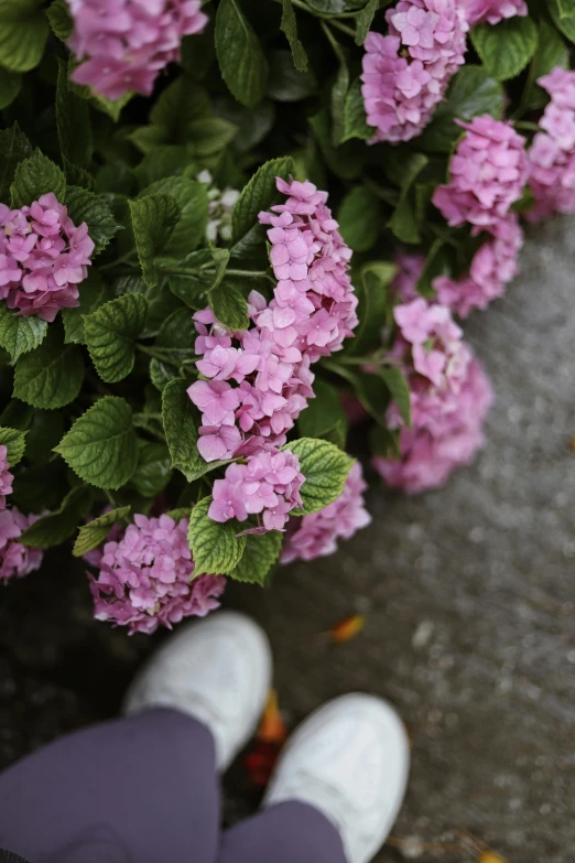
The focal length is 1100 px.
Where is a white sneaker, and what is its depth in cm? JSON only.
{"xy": [210, 679], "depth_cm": 84.4}
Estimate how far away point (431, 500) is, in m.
0.868
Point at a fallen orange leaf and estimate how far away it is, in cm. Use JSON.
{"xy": [272, 721], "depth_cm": 87.4}
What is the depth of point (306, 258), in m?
0.524
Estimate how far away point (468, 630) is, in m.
0.858
